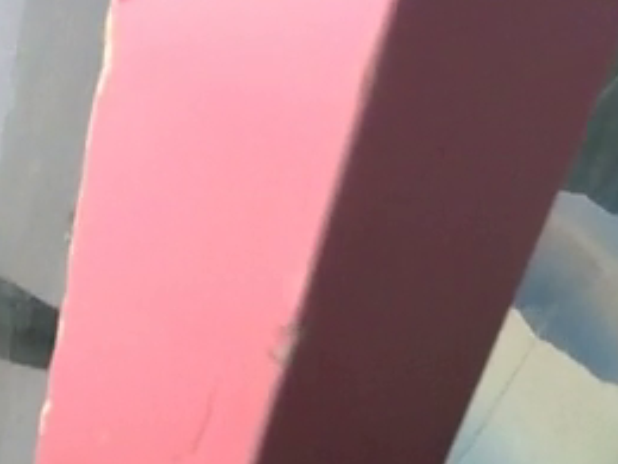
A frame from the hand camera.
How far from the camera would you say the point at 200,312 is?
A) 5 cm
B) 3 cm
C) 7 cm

C

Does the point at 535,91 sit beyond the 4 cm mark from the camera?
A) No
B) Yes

B

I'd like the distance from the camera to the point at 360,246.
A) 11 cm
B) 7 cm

B

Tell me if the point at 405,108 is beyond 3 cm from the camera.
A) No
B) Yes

B

